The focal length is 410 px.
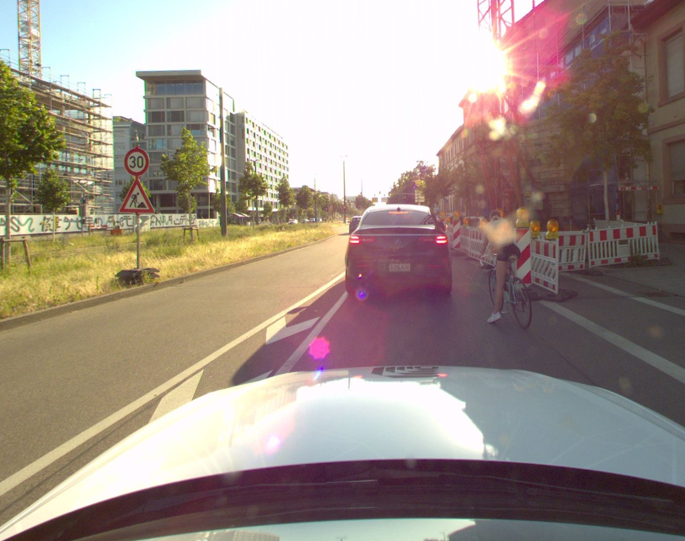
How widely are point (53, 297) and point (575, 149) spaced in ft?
41.9

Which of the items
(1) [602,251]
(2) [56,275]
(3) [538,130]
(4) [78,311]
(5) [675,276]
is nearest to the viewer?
(4) [78,311]

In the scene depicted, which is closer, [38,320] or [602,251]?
[38,320]

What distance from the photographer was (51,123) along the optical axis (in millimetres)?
12151

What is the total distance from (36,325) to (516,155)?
13795mm

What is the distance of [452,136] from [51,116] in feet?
161

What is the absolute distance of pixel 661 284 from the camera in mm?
7572

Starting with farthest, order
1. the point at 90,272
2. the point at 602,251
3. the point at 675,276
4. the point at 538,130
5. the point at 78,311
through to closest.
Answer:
the point at 538,130
the point at 90,272
the point at 602,251
the point at 675,276
the point at 78,311

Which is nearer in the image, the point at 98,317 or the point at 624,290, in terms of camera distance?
the point at 98,317

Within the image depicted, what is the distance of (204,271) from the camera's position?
11015 millimetres

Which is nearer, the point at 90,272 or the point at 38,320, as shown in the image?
the point at 38,320

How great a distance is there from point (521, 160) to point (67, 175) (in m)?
67.8

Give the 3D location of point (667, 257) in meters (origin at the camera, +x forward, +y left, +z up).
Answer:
(9.80, -8.63, 0.27)

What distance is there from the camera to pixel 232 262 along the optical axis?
12936mm

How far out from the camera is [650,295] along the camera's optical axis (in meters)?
7.00

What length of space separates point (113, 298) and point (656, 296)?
32.3 feet

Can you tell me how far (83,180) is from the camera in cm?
6503

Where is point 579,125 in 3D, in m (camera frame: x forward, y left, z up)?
(11.68, -7.60, 4.52)

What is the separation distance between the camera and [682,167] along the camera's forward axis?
40.5 ft

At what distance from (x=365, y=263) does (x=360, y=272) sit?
6.8 inches

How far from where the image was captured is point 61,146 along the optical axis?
1246 centimetres

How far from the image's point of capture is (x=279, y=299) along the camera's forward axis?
7824mm

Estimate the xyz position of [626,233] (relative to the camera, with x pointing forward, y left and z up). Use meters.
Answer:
(9.57, -7.31, 0.88)
